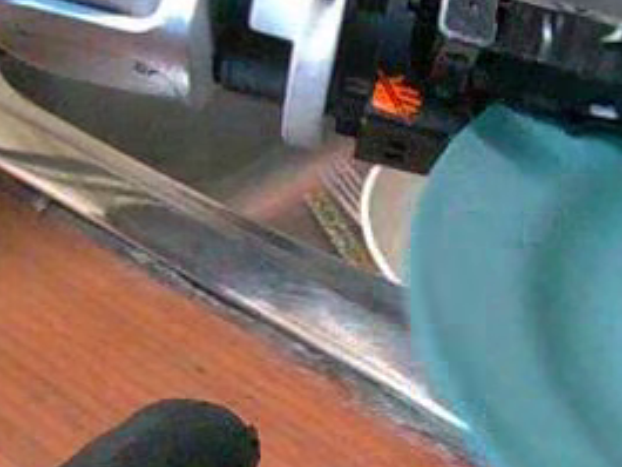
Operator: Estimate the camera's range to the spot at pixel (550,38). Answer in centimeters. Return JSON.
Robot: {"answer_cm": 22.2}
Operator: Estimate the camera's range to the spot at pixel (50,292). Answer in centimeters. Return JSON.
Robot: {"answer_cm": 23.3}
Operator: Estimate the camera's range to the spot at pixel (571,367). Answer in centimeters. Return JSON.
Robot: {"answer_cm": 17.2}
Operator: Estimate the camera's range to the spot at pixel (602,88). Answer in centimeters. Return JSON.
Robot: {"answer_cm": 22.3}
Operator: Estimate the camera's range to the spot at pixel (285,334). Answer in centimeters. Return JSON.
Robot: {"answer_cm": 20.9}
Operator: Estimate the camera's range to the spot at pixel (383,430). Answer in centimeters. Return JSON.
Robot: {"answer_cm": 18.7}
